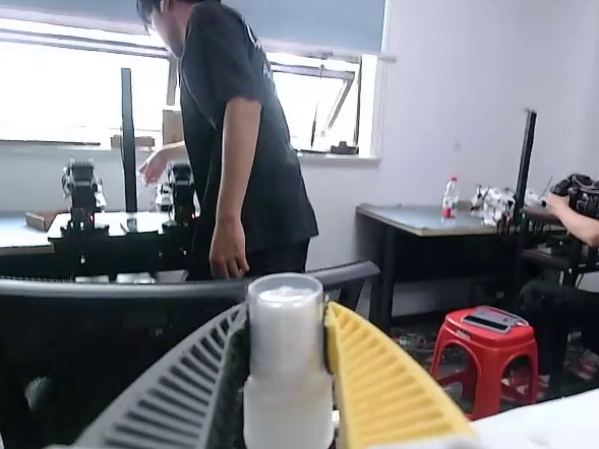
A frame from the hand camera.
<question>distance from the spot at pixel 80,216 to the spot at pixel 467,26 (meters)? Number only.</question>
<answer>1.88</answer>
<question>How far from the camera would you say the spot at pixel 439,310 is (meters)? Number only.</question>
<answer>2.28</answer>
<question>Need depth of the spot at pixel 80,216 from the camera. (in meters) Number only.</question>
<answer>1.25</answer>
